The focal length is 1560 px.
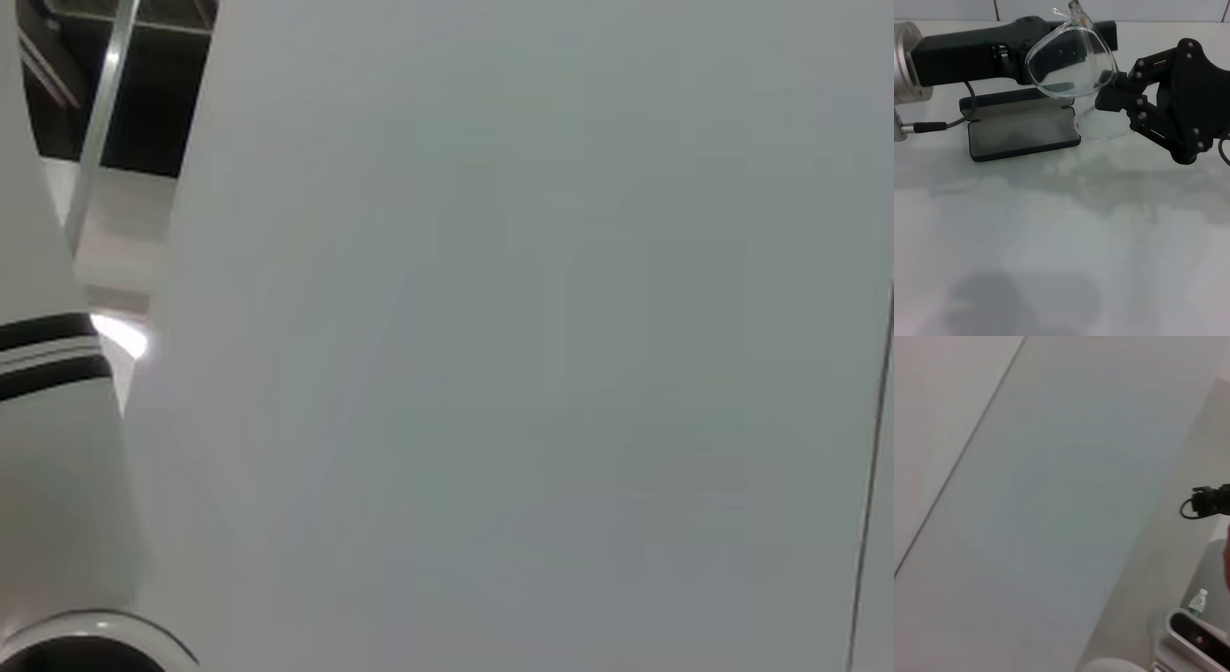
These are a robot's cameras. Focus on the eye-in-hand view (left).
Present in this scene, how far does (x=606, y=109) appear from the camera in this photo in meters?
0.854

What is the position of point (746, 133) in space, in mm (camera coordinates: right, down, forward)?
(162, -110, 838)

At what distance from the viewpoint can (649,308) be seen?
0.809m

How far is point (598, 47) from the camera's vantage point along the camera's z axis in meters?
0.869

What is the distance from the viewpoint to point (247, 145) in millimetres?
874

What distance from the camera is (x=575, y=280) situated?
32.33 inches

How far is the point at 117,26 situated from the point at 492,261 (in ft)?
11.244

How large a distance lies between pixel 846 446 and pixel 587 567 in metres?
0.143

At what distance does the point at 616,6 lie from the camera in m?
0.877

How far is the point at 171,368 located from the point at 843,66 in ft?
1.299

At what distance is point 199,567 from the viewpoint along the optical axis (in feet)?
2.598

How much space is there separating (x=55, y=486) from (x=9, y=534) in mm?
17

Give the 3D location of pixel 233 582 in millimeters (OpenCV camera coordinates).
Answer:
(-104, 122, 786)

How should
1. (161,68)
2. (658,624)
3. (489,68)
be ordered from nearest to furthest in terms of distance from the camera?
1. (658,624)
2. (489,68)
3. (161,68)

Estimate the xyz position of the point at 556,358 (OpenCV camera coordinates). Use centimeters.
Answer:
(5.7, 1.1, 80.7)

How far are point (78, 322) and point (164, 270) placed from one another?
38.0 centimetres

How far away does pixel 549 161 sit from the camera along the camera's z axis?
2.781 ft

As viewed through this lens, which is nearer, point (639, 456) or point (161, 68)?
point (639, 456)

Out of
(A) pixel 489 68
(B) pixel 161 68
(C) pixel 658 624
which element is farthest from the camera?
(B) pixel 161 68

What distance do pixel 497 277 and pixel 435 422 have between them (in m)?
0.085

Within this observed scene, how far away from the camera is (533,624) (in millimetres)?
756

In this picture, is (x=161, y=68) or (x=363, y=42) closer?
(x=363, y=42)
